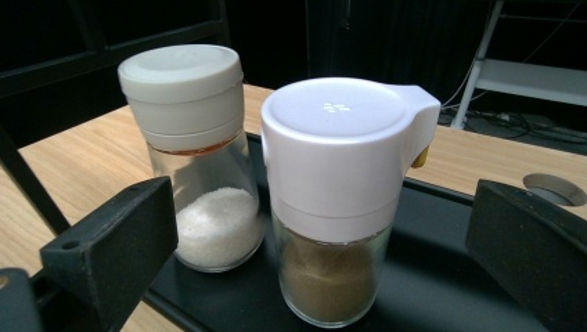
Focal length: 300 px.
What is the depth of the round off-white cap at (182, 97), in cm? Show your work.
True size ≈ 5.0 cm
Endpoints: (131, 105), (241, 89)
Apparent size = √((241 - 131)² + (105 - 89)²) = 111 px
Depth = focal length × true size / apparent size = 300 × 5.0 / 111 = 13.5 cm
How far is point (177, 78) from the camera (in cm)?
12.8
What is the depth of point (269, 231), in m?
0.23
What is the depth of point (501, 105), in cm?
169.7
